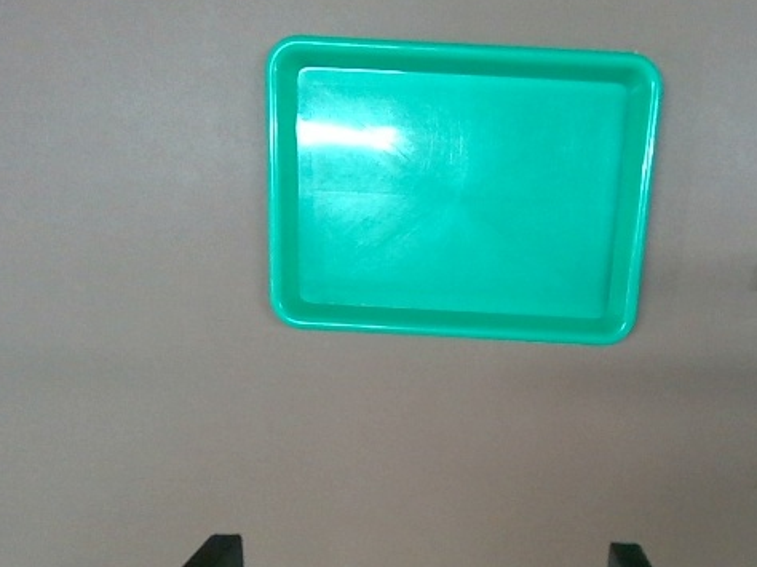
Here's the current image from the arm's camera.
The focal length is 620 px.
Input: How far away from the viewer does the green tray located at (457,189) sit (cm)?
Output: 56.6
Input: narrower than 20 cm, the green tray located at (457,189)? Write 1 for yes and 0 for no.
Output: 0
